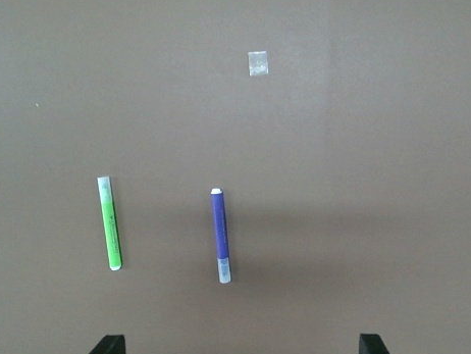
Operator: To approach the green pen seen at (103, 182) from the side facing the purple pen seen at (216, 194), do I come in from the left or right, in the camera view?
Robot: right
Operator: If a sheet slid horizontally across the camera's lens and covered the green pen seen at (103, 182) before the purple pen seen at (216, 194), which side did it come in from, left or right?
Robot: left
